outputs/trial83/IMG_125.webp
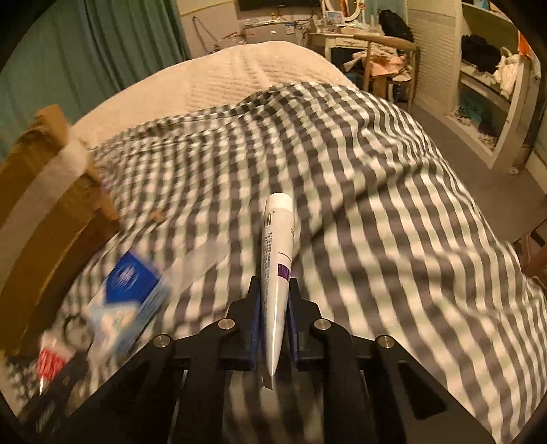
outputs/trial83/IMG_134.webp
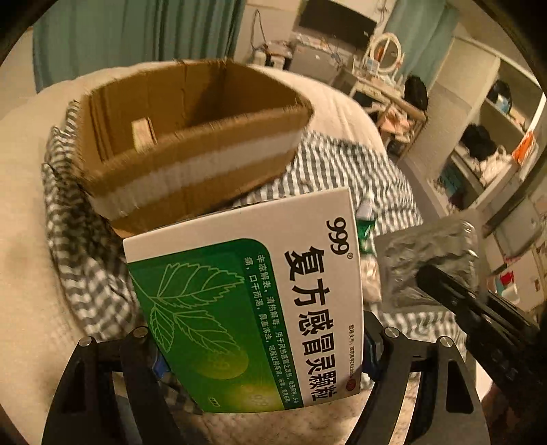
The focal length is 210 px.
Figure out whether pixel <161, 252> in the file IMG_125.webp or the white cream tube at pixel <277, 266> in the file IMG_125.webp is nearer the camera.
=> the white cream tube at pixel <277, 266> in the file IMG_125.webp
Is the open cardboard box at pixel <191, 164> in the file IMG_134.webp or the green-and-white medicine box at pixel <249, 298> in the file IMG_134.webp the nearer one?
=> the green-and-white medicine box
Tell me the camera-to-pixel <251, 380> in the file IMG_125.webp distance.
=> 92 mm
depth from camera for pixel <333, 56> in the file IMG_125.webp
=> 1246 mm
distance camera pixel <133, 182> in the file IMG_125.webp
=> 205 mm
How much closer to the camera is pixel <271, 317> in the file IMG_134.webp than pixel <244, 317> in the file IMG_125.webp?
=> 21 mm
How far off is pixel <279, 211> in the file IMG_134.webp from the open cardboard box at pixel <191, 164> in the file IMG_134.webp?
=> 145 mm
